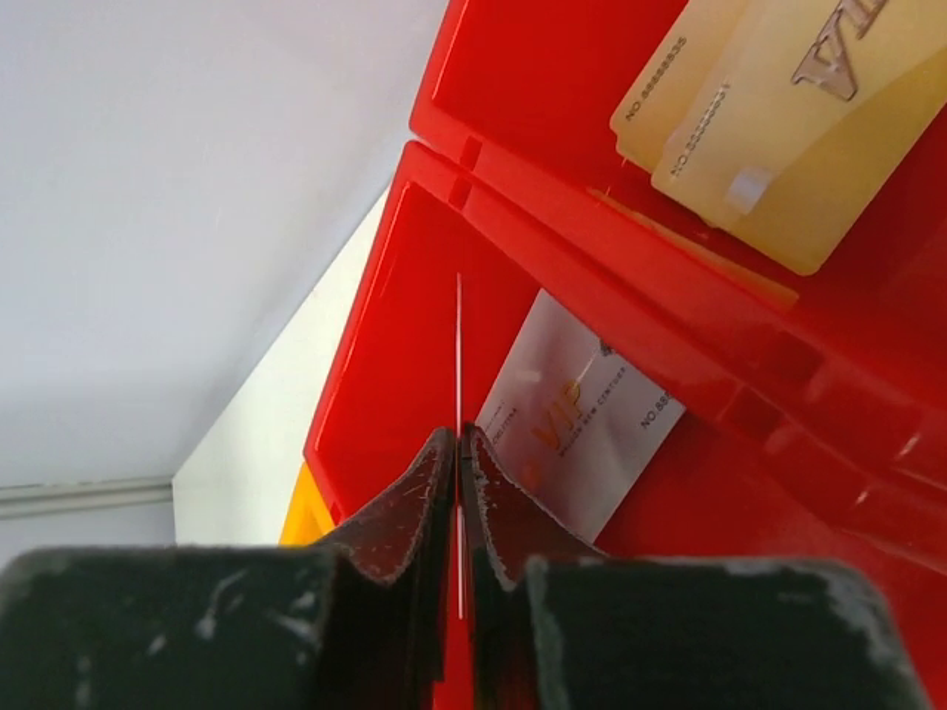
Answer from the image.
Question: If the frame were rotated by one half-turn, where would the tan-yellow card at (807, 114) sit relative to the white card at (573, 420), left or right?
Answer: left

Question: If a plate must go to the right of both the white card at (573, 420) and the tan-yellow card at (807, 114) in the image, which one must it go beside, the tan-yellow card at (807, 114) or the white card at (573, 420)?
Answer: the tan-yellow card

